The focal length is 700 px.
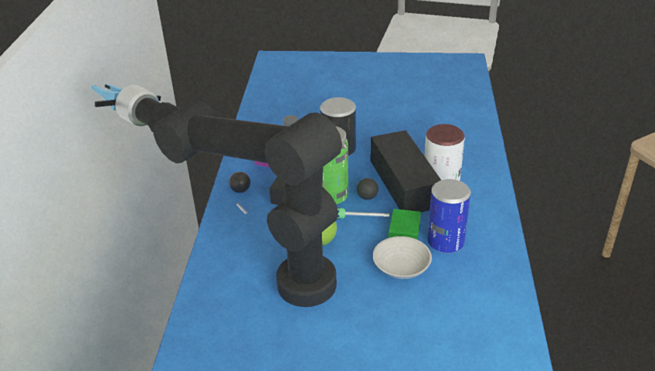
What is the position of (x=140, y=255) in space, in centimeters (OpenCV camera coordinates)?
(-47.0, 17.6, 177.0)

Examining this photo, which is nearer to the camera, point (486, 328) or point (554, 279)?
point (486, 328)

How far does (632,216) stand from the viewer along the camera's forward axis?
260.4 centimetres

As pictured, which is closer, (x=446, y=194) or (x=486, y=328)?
(x=486, y=328)

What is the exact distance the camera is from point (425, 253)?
1221 mm

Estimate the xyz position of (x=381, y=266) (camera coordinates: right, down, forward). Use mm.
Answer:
(93, 139, 1211)

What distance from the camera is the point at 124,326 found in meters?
1.669

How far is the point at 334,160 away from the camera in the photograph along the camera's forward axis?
1293mm

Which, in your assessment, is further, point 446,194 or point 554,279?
point 554,279

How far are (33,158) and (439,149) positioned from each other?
73.2 centimetres

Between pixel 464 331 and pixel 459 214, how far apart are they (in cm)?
19.9

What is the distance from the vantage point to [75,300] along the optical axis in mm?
1394

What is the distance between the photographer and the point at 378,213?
51.93 inches

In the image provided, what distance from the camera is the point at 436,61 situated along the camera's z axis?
1819 mm

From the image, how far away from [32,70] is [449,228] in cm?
76.5

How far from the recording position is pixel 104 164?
1.523 metres

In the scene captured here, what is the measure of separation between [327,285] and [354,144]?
0.424 m

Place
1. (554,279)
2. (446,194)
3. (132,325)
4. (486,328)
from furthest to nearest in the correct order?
(554,279) > (132,325) > (446,194) > (486,328)

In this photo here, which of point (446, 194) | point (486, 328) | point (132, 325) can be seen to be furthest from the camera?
point (132, 325)

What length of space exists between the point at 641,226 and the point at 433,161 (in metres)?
1.534

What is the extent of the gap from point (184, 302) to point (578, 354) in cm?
140.5

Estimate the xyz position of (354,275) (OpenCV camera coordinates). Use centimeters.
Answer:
(4.7, 15.5, 121.1)

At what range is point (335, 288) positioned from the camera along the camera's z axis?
1178 millimetres
